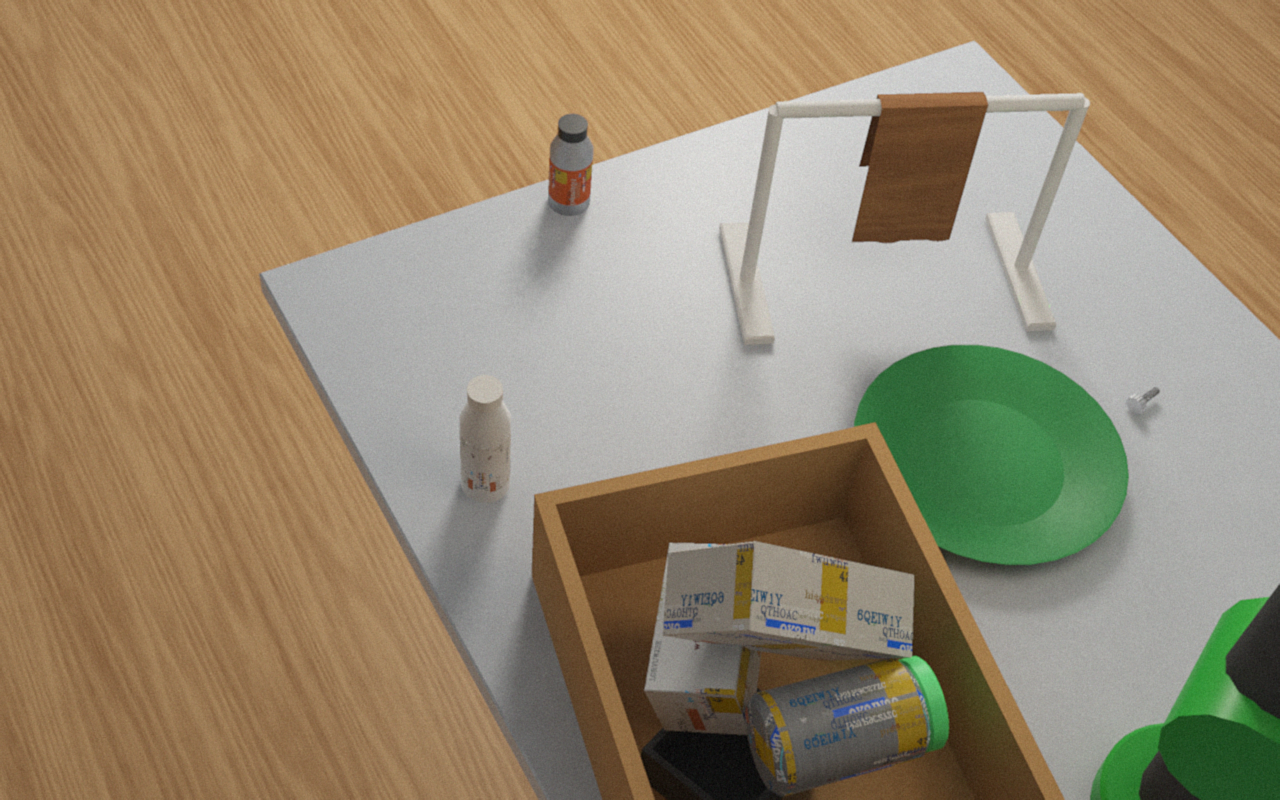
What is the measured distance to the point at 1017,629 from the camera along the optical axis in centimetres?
138.7

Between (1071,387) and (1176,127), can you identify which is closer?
(1071,387)

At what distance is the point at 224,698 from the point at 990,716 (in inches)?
45.59

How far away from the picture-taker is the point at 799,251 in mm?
1658

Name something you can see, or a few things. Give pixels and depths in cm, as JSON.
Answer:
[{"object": "plate", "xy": [999, 452], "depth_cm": 150.4}]

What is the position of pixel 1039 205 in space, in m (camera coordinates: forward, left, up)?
(1.577, -0.392, 0.191)

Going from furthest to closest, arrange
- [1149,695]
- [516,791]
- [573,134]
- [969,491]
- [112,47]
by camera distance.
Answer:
1. [112,47]
2. [516,791]
3. [573,134]
4. [969,491]
5. [1149,695]

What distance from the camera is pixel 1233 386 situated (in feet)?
5.191

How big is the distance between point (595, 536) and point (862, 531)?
0.788 feet

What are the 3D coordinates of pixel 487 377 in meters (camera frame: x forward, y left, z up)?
(1.350, 0.128, 0.019)

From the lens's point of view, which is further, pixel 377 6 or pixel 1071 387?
pixel 377 6

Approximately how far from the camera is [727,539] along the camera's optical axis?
1413 mm

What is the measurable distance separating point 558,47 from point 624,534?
5.690 ft

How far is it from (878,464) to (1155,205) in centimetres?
162.3

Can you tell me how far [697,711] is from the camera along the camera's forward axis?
3.966 ft

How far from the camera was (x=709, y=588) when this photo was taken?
114.5 centimetres

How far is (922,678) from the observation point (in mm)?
1185

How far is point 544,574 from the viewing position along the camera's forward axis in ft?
4.329
